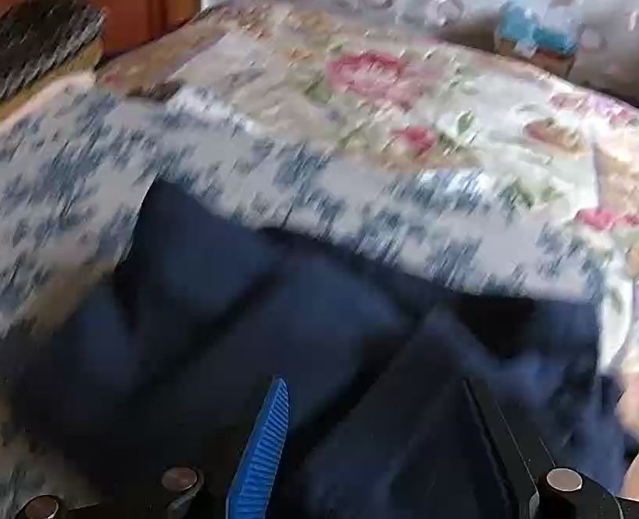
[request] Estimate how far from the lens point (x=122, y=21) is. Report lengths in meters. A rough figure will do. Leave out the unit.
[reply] 1.07
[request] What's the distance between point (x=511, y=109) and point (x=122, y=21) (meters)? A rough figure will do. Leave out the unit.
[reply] 1.01
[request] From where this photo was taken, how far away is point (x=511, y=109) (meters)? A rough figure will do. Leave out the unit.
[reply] 1.11
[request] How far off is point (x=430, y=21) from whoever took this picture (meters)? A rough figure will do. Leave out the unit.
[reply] 1.88
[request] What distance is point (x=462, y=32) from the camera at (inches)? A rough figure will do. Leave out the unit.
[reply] 73
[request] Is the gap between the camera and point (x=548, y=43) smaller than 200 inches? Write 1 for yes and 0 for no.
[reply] 1
